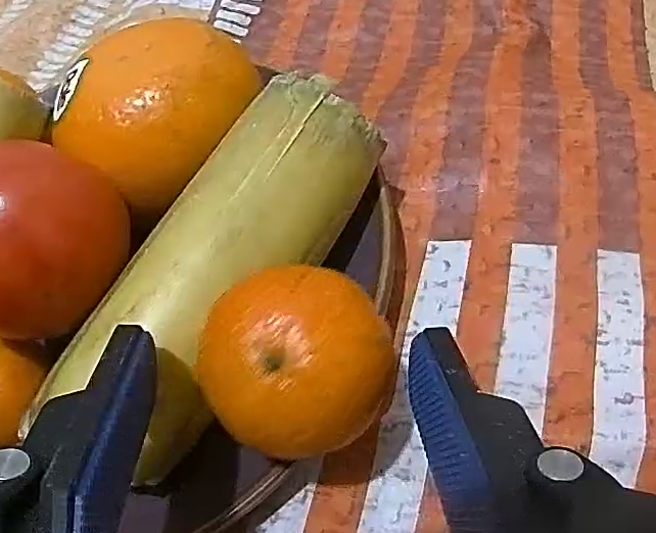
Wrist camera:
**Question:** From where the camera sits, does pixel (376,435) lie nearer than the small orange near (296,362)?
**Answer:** no

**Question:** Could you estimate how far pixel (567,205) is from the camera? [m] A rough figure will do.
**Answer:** Looks like 0.17 m.

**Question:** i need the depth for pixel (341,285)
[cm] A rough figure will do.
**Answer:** Somewhere near 12 cm.

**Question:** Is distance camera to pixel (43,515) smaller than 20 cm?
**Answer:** yes

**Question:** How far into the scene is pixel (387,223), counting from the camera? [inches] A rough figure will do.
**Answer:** Pixel (387,223) sits about 6 in away.

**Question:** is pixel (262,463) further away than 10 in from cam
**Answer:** no

